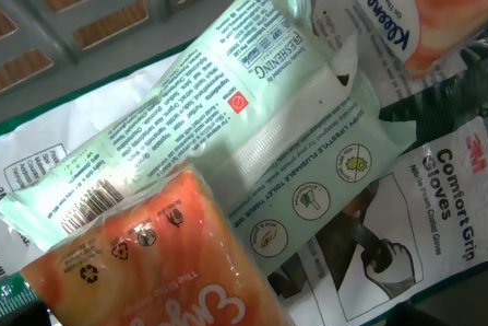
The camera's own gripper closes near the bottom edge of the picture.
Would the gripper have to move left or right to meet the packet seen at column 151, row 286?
left
